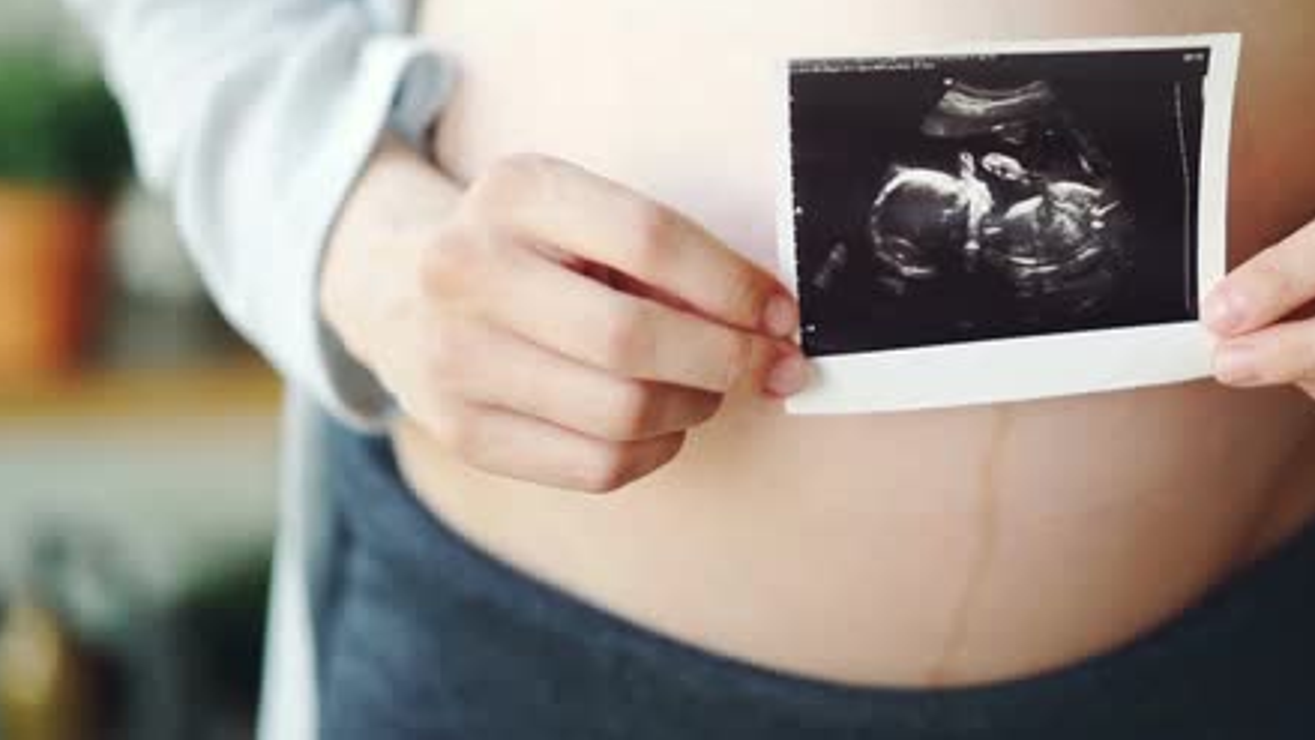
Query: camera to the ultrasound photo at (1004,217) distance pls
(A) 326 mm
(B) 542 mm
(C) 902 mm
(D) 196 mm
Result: B
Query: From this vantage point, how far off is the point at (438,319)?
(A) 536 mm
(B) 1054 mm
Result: A
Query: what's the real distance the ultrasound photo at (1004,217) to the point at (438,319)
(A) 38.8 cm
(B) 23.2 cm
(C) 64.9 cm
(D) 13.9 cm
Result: D
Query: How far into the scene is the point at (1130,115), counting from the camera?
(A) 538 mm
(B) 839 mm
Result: A
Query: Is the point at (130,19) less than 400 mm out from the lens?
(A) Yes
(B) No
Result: B
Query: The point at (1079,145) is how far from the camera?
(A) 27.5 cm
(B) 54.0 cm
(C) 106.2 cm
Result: B
